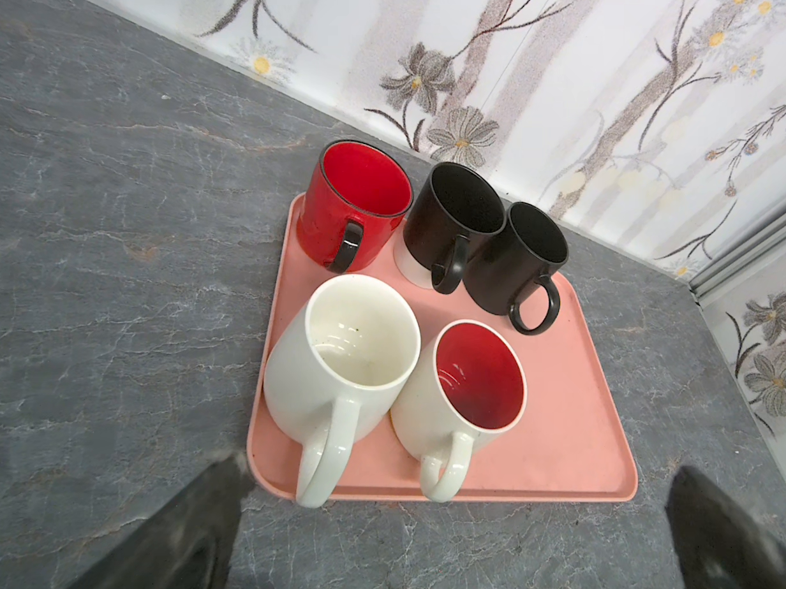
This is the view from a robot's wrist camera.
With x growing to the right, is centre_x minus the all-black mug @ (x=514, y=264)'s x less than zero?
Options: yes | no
yes
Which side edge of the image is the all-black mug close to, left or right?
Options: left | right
right
